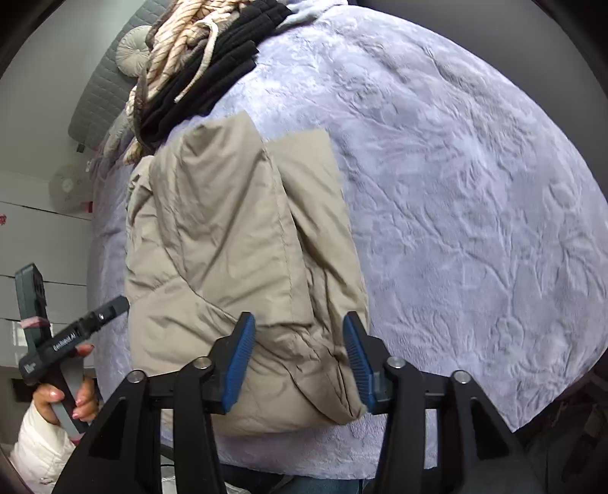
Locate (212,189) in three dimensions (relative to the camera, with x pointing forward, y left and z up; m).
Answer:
(0.159, 0.063, 0.052)

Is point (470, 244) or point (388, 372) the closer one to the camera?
point (388, 372)

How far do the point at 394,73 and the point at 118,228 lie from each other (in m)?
0.941

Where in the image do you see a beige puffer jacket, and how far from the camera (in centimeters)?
(243, 274), 15.8 centimeters

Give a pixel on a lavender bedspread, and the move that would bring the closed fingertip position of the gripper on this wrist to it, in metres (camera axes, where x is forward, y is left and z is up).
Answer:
[475,209], offset (0.030, -0.154, 0.080)

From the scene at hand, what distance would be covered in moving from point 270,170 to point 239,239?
58mm

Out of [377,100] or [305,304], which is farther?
[377,100]

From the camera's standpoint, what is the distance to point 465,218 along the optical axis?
164 mm

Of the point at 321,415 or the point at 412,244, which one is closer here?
the point at 321,415

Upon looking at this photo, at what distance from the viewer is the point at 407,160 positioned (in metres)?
0.187

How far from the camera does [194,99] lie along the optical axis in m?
0.385

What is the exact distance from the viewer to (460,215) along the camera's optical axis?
0.167 metres

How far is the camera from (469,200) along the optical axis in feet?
0.535

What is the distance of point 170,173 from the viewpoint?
0.554 feet

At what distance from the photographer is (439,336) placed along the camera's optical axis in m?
0.163

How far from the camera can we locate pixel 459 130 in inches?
6.55

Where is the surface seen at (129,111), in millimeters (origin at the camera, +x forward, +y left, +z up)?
(420, 467, 408)

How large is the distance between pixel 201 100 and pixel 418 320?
1.789ft

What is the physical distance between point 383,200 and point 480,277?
0.368ft
